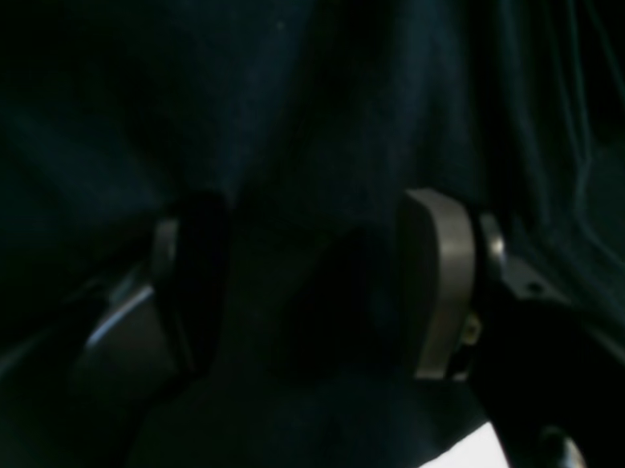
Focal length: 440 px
- viewer distance to the point at (298,164): 119 millimeters
- lens-to-point at (0,215) distance: 106 millimeters
- which nearer the point at (61,62) vs the point at (61,445): The point at (61,445)
- depth at the point at (187,171): 112 millimeters
- the point at (105,34) camera range: 109 millimeters
- distance camera to the point at (103,167): 110 millimeters
